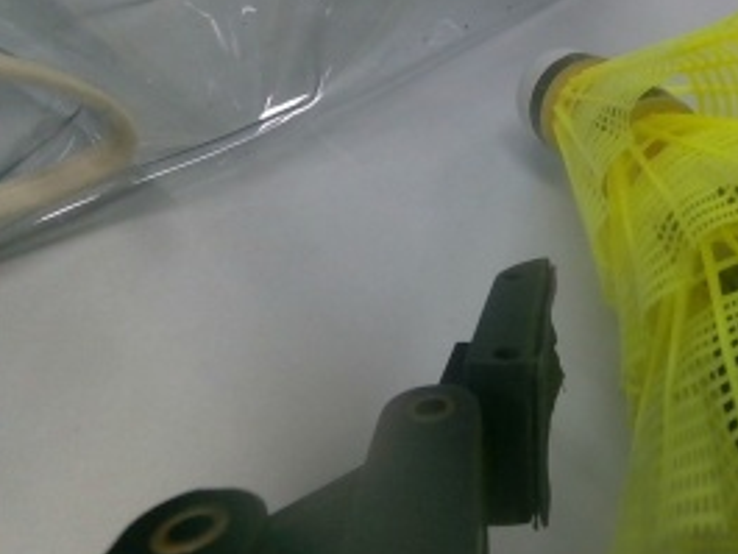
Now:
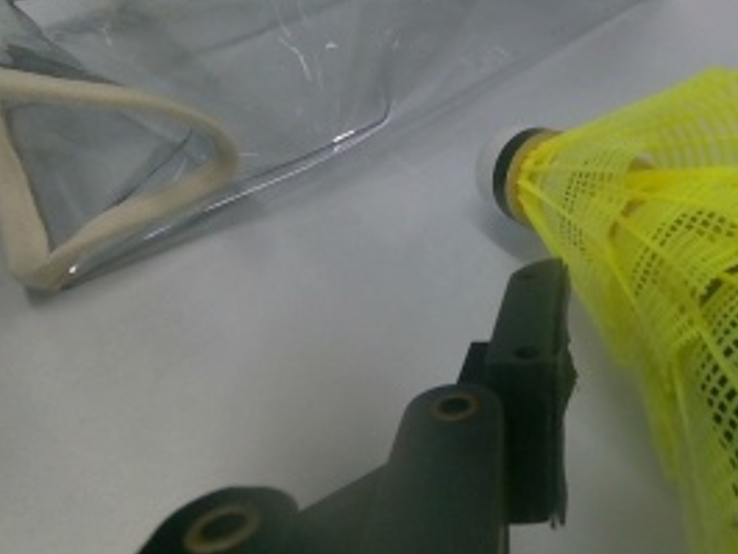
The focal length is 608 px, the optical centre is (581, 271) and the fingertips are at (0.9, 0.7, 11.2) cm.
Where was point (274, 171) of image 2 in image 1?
[183, 153]
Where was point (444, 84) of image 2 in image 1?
[385, 59]
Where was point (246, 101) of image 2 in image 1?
[148, 73]
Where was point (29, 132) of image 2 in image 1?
out of view
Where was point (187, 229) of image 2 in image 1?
[78, 219]
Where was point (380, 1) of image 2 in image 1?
out of view
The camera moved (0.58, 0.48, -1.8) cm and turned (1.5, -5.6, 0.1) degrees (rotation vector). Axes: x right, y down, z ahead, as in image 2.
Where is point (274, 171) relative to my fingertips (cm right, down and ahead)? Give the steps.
In image 1: (183, 153)
Lens distortion: small, but there's too little parallax to triangulate reliably
Depth ≈ 19.5 cm
Right of the camera = (x − centre x) × depth / focal length = (274 − 581) × 19.5 / 608 = -9.8 cm
Down from the camera = (y − centre y) × depth / focal length = (171 − 271) × 19.5 / 608 = -3.2 cm
Offset = (right, down, depth) − fingertips = (-9.8, -3.2, 19.5) − (0.9, 0.7, 11.2) = (-10.7, -3.9, 8.3) cm
Between the fingers? no
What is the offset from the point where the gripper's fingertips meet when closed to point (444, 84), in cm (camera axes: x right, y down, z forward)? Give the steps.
In image 1: (385, 59)
Lens distortion: small
Without the rotation = (385, 59) rotated by (-1.5, 5.6, -0.1) degrees = (450, 82)
Disparity in x = 450 − 444 = 6 px, too small to triangulate
Depth ≈ 22.4 cm
Right of the camera = (x − centre x) × depth / focal length = (444 − 581) × 22.4 / 608 = -5.0 cm
Down from the camera = (y − centre y) × depth / focal length = (84 − 271) × 22.4 / 608 = -6.9 cm
Offset = (right, down, depth) − fingertips = (-5.0, -6.9, 22.4) − (0.9, 0.7, 11.2) = (-5.9, -7.6, 11.2) cm
Between the fingers? no
